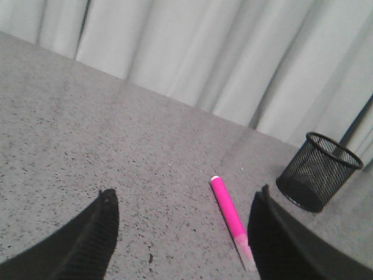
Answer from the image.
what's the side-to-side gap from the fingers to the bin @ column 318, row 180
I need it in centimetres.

right: 19.1 cm

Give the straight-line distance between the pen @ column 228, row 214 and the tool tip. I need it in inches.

9.2 in

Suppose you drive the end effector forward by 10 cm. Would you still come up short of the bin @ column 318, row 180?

yes

